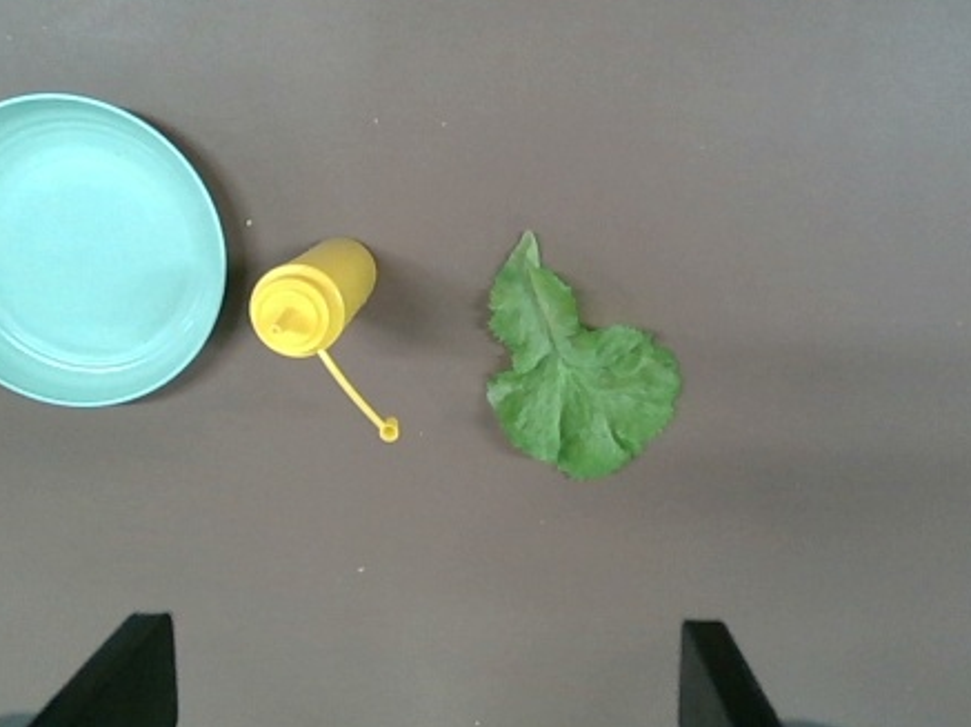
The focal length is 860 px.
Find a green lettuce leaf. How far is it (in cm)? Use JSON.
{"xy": [583, 399], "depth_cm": 57.6}
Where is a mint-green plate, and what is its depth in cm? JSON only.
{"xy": [65, 227], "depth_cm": 55.4}
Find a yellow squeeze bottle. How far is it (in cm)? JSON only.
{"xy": [305, 299], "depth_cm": 41.5}
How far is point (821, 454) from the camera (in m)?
0.594
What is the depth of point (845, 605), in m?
0.620
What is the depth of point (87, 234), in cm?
55.5
